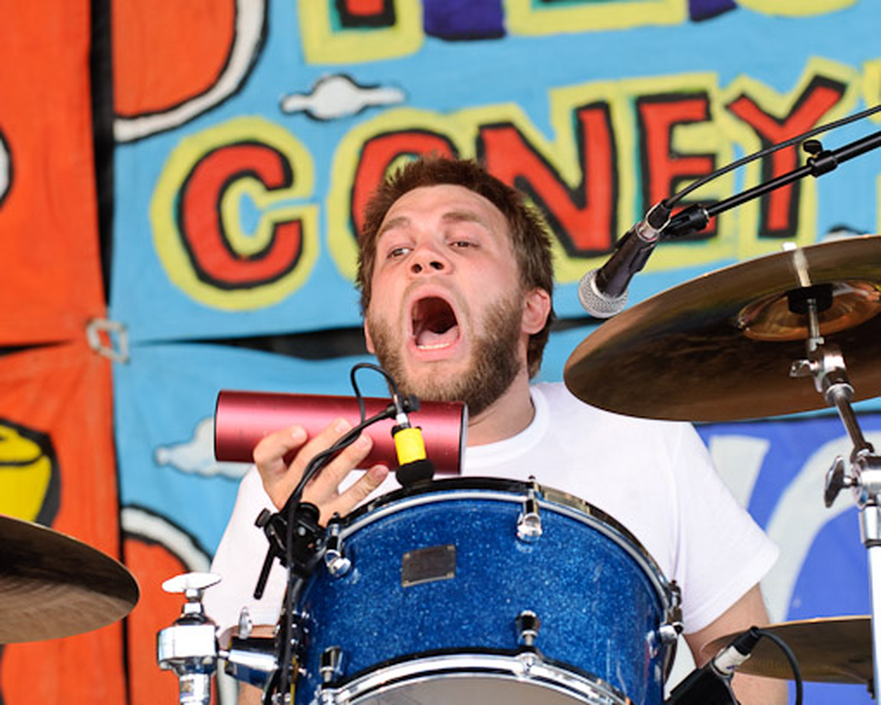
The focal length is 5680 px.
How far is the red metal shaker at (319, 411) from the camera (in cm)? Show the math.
Edges: (213, 425), (464, 440)
Real span parallel to the image plane ≈ 19.6 cm
Span in pixels = sqrt((464 - 213)^2 + (440 - 425)^2) = 251 px
Depth = focal length * real span / span in pixels = 5680 * 19.6 / 251 = 443.5 cm
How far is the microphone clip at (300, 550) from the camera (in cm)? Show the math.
Edges: (260, 512), (260, 599)
Real span parallel to the image plane ≈ 6.6 cm
Span in pixels = 599 - 512 = 87 px
Depth = focal length * real span / span in pixels = 5680 * 6.6 / 87 = 430.9 cm
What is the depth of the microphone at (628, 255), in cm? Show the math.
Edges: (671, 209), (580, 303)
Real span parallel to the image plane ≈ 10.0 cm
Span in pixels = sqrt((671 - 580)^2 + (303 - 209)^2) = 131 px
Depth = focal length * real span / span in pixels = 5680 * 10.0 / 131 = 433.6 cm
